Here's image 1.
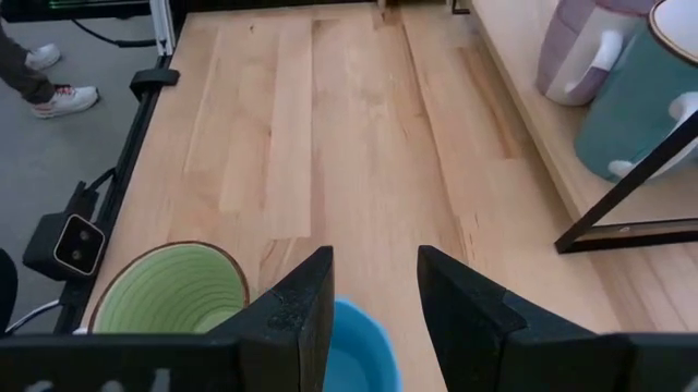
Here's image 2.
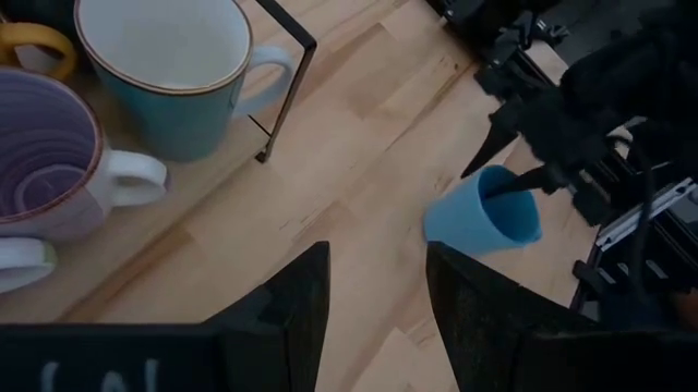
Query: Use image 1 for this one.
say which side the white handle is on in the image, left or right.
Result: right
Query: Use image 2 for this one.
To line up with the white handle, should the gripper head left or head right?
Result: left
